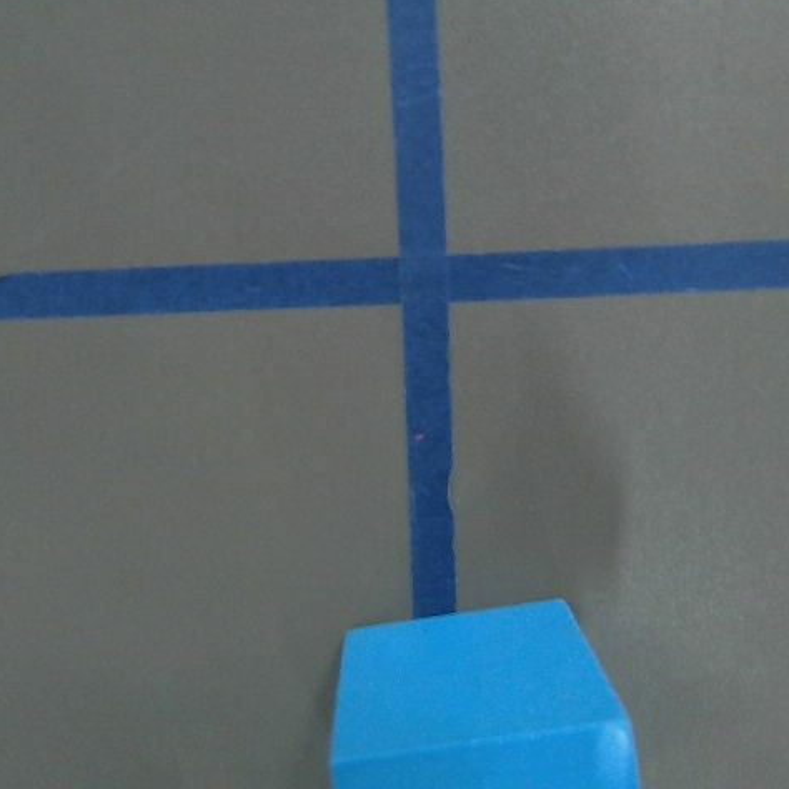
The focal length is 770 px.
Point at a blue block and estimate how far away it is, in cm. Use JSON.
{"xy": [475, 703], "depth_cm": 13.4}
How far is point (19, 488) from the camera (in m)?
0.173
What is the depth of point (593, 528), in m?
0.170
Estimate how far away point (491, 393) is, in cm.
16.7
